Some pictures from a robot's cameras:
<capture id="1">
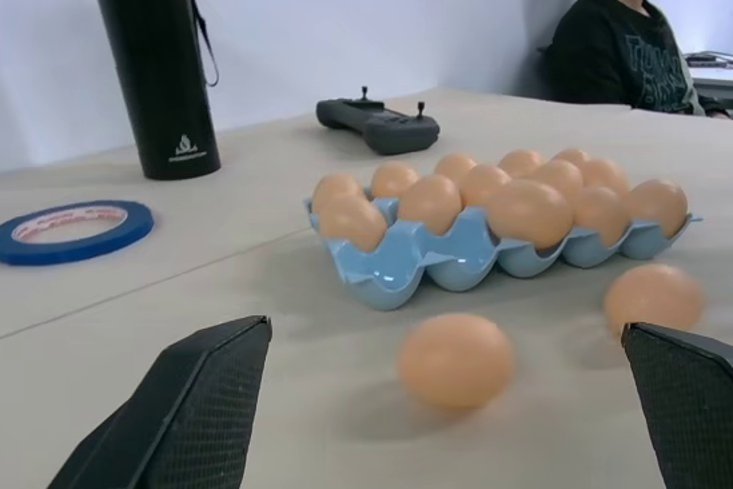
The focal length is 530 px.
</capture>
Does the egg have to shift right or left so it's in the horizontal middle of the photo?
left

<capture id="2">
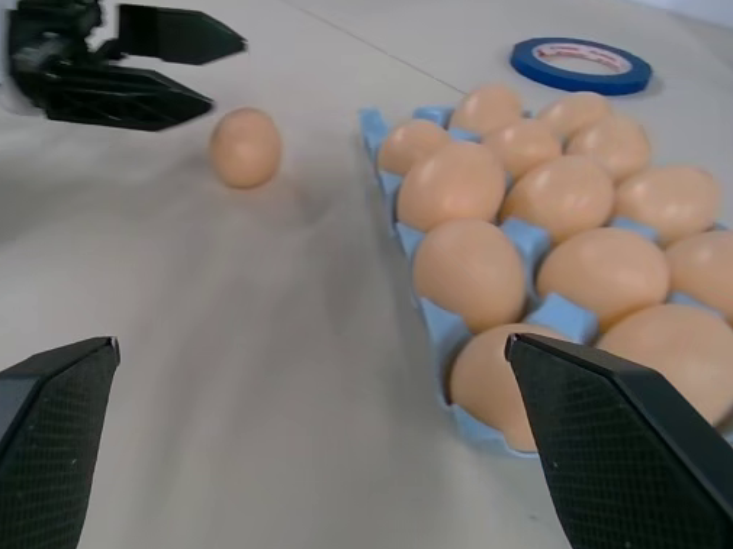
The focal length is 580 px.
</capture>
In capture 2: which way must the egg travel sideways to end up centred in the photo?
right

